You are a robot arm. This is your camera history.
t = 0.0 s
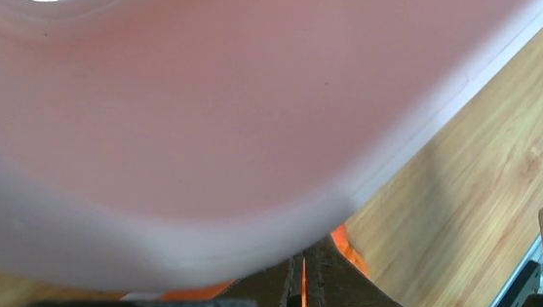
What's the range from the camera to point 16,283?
10.9 centimetres.
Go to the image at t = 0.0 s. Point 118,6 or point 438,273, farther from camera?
Point 438,273.
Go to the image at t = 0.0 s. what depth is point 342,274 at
9.0 centimetres.
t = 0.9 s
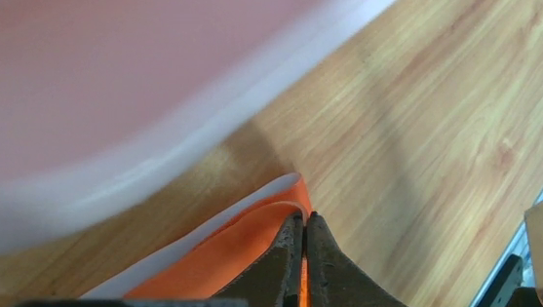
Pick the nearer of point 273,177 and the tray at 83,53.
The tray at 83,53.
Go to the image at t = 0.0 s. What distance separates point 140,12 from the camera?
11.0 centimetres.
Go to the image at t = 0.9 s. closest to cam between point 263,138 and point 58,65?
Point 58,65.
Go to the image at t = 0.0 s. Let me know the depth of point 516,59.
24.3 centimetres.
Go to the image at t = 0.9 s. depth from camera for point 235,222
15.3 centimetres.
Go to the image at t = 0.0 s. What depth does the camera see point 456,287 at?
29.5 centimetres.
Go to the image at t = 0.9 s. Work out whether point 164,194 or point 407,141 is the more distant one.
Point 407,141.
